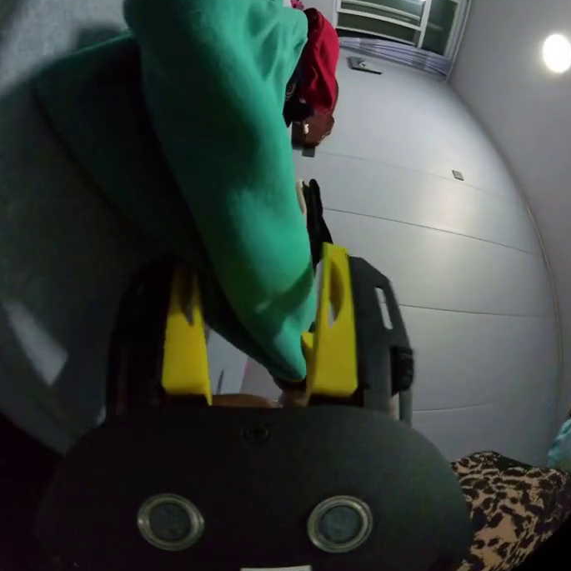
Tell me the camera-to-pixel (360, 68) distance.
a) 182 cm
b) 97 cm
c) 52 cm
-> a) 182 cm
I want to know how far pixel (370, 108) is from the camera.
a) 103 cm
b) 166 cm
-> b) 166 cm
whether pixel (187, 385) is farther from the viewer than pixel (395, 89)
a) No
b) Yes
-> a) No
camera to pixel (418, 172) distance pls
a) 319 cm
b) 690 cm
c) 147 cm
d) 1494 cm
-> c) 147 cm
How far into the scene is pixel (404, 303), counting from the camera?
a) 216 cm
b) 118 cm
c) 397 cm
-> b) 118 cm
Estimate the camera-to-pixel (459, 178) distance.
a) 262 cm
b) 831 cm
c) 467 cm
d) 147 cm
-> d) 147 cm
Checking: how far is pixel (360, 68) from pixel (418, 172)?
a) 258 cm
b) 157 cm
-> b) 157 cm
